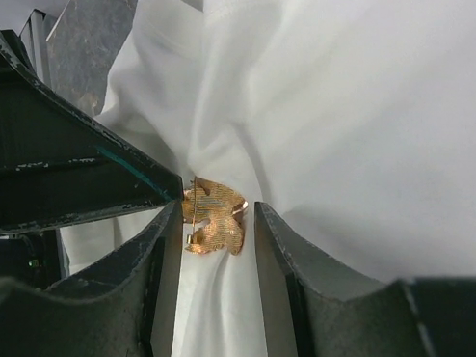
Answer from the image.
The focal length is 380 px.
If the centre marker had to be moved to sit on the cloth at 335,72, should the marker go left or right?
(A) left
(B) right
B
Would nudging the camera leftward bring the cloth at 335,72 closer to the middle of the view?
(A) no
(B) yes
A
